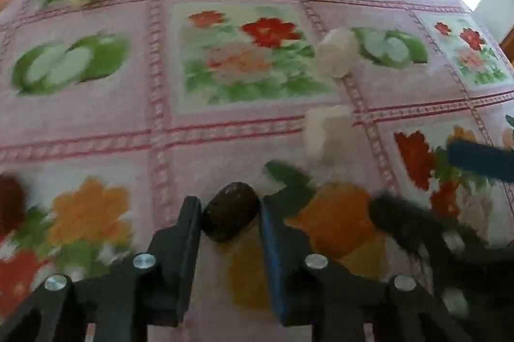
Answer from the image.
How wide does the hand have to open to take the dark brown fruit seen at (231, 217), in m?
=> 0.019m
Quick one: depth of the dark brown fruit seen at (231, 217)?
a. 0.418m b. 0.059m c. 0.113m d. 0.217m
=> c
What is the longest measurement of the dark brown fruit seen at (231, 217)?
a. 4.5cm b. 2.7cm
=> b
